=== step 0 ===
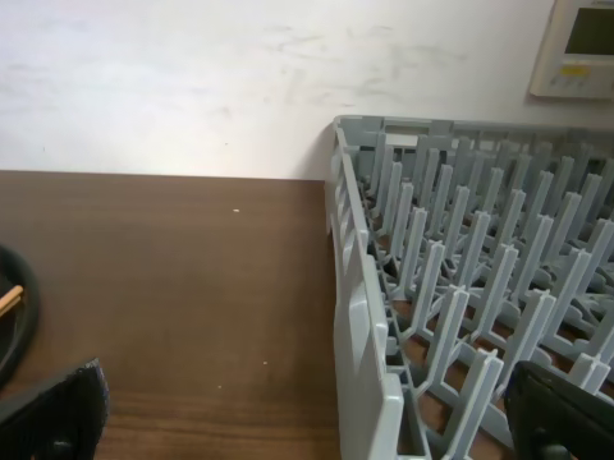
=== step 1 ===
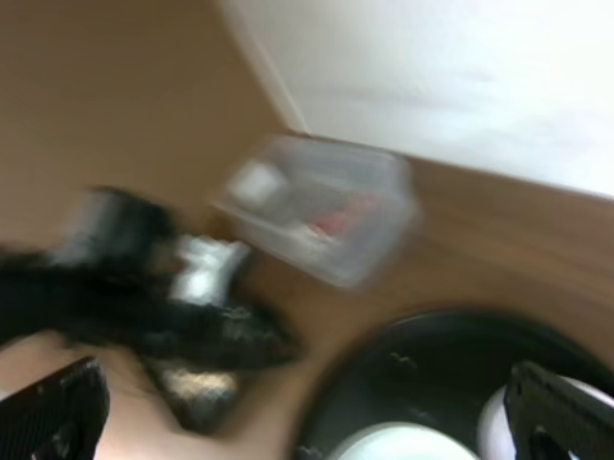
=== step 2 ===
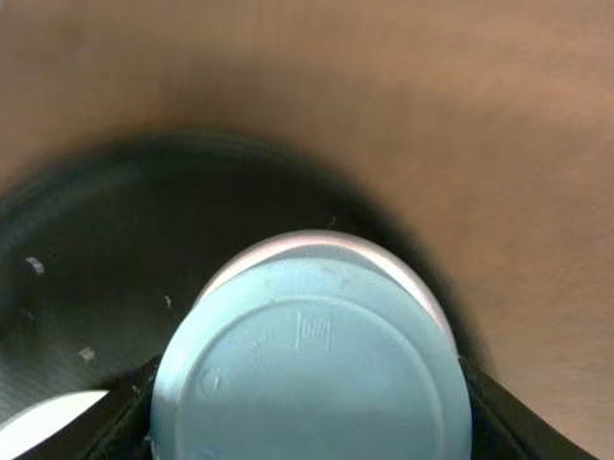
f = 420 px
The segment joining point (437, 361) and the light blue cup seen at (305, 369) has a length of 2 centimeters.
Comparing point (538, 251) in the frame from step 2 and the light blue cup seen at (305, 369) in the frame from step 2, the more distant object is point (538, 251) in the frame from step 2.
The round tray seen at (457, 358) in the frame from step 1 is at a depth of 48 centimeters.
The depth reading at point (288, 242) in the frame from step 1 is 67 centimeters.
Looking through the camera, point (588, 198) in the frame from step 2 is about 24 centimeters away.
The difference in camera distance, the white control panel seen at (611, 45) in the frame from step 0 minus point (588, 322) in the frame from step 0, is 18 centimeters.
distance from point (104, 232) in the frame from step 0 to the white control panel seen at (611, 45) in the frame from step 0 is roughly 67 centimeters
